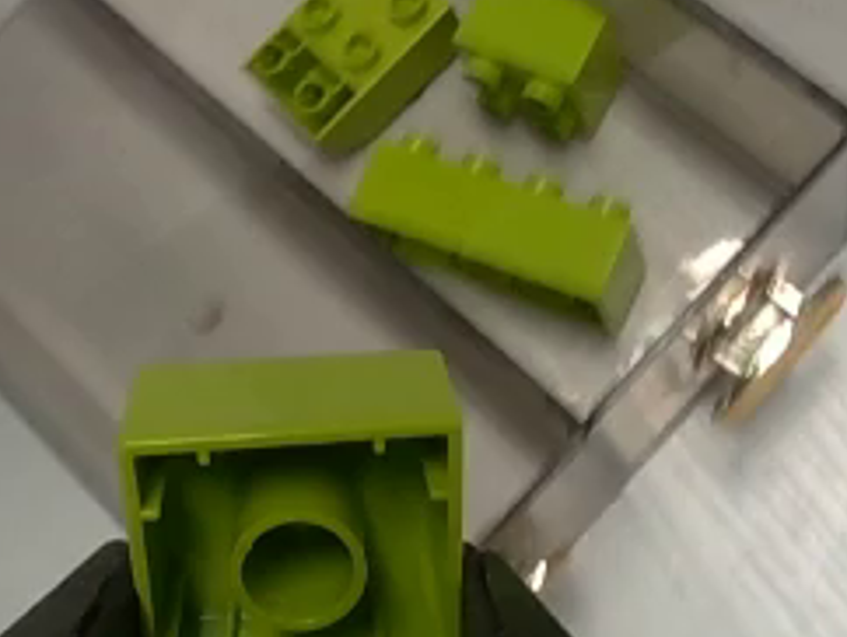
> Would the camera flash's light be weaker by the time it reached the green brick located at (470, 215) than at the lime-green lego located at (288, 484)?
[A] yes [B] no
[A] yes
> Interpolating halfway from the green brick located at (470, 215) toward the lime-green lego located at (288, 484), is the new point to the left or right of where you started?
[A] right [B] left
[B] left
> Which direction, right or left as seen in the image, should the green brick located at (470, 215) be nudged to get it farther from the lime-green lego located at (288, 484)?
[A] right [B] left
[A] right
